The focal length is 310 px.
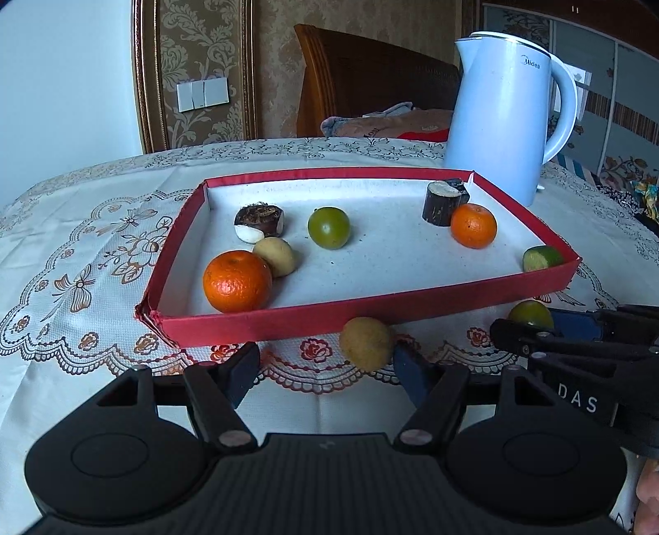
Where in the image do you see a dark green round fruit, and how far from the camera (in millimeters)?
[531,313], 158 millimeters

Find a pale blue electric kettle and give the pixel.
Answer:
(504, 123)

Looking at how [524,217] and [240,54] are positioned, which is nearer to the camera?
[524,217]

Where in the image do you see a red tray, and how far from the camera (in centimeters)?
[370,312], 17.1 centimeters

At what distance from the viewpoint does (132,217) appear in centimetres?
29.8

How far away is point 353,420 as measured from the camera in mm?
138

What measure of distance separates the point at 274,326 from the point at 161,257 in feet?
0.31

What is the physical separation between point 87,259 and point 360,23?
1.57 metres

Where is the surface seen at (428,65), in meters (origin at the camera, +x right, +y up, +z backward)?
(0.671, 1.373, -1.615)

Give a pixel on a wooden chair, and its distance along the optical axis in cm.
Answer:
[370, 82], 122.1 cm

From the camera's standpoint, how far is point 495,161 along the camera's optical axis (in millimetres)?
337

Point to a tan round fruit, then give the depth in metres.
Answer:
(366, 343), 0.150 metres

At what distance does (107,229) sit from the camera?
0.29 m

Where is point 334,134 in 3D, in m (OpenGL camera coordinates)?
(0.027, 0.510, -1.052)

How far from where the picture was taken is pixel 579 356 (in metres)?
0.09

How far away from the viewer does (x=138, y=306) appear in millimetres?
145

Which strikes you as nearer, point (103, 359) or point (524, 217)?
point (103, 359)

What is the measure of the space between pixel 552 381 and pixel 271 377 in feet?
0.45

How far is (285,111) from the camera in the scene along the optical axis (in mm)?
1105

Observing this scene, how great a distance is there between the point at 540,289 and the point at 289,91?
1.18 metres

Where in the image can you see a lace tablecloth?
(82, 288)

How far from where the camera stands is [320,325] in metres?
0.17

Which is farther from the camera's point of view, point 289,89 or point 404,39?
point 404,39
